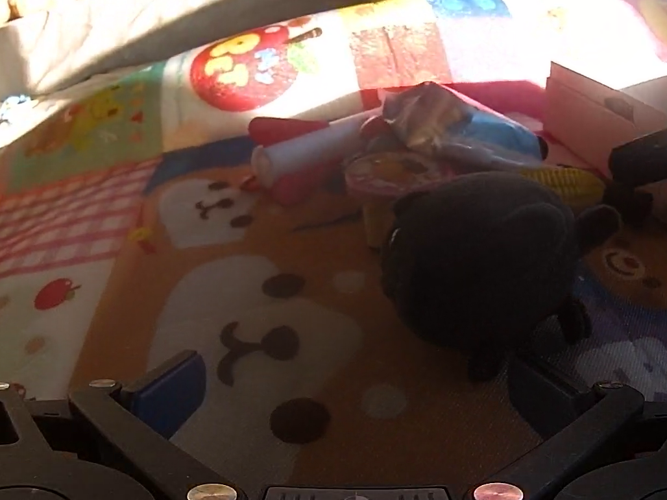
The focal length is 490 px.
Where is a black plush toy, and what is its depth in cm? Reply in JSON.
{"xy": [481, 255], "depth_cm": 15.6}
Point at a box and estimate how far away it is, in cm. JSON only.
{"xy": [596, 115], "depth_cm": 32.6}
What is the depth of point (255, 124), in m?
0.314
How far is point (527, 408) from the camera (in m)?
0.119
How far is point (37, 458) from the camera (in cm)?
6.1
